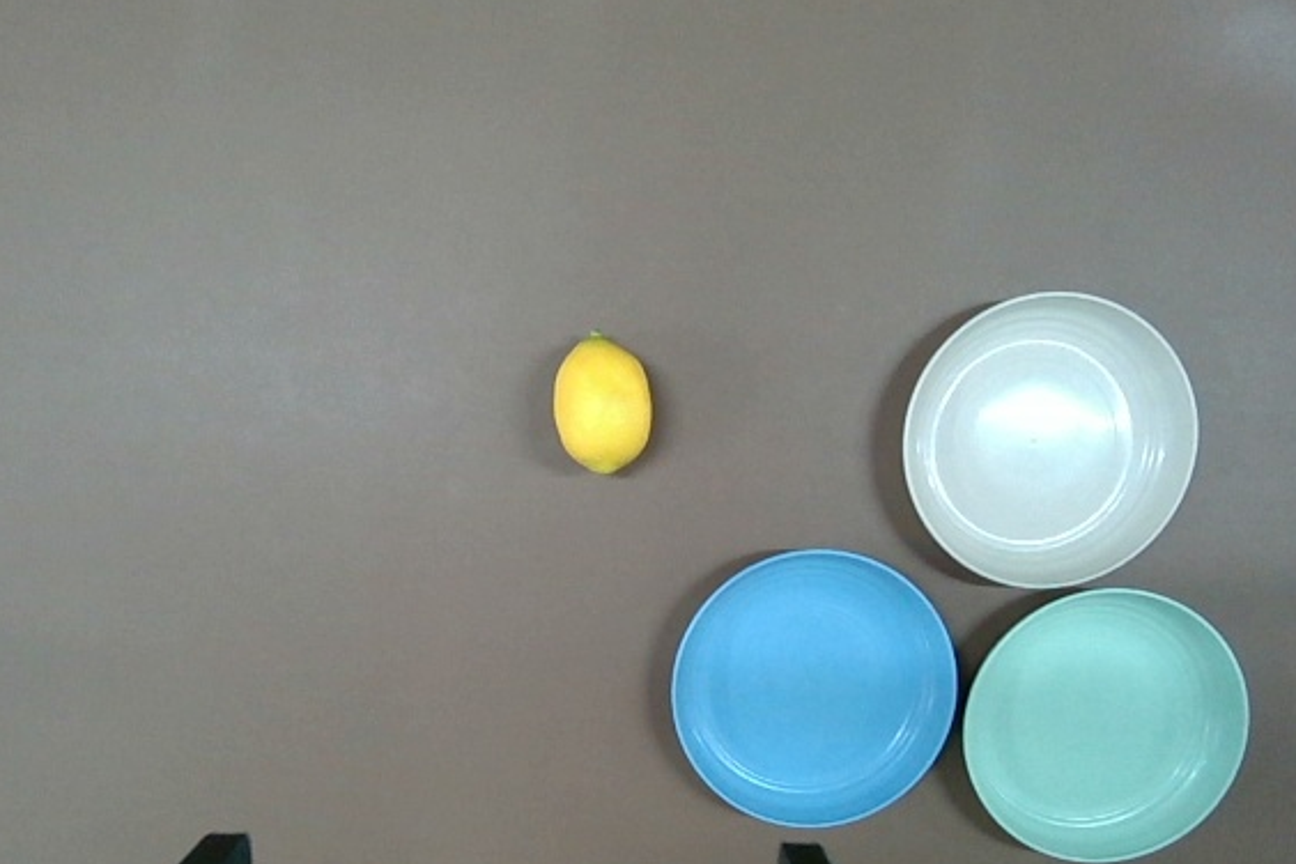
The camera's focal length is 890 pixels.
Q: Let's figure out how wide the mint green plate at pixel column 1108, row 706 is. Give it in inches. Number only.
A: 7.8
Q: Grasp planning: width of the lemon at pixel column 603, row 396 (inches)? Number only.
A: 2.4
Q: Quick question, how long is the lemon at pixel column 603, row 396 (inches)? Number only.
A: 3.5
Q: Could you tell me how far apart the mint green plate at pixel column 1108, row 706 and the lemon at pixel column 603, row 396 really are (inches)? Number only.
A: 16.7
